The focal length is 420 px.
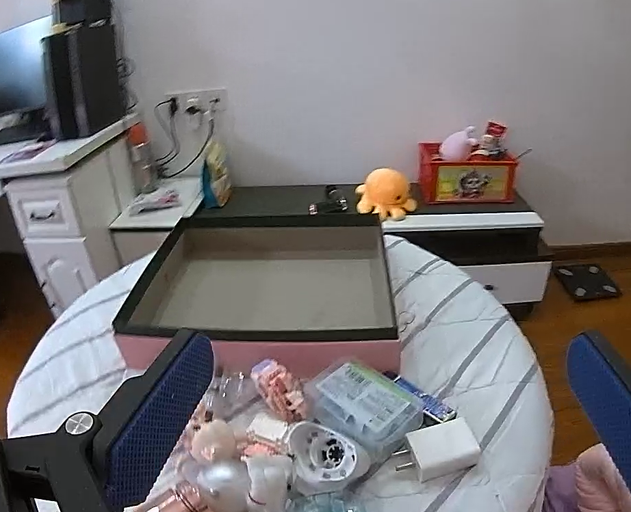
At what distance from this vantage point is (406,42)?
4.415 feet

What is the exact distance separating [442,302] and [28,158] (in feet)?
4.332

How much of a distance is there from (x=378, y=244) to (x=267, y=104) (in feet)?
3.616

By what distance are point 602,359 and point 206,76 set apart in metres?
1.603

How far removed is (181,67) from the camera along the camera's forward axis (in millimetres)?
1430

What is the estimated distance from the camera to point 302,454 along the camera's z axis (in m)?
0.289

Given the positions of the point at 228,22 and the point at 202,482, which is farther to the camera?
the point at 228,22

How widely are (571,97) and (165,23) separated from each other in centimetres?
163.2

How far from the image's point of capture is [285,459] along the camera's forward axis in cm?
28.9

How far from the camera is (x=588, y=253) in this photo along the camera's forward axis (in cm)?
172.8

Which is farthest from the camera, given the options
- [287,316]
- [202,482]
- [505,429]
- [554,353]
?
[554,353]

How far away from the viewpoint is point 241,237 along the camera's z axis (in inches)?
23.21

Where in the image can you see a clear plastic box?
(365, 402)

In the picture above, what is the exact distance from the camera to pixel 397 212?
1.338 m

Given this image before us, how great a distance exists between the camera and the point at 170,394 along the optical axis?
0.092m

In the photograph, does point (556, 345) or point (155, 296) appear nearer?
point (155, 296)

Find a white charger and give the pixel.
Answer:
[441,448]

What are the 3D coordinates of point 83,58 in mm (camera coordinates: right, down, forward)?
(-799, -613, 1137)

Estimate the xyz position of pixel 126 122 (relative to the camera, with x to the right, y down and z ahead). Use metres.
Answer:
(-0.731, -0.478, 1.430)
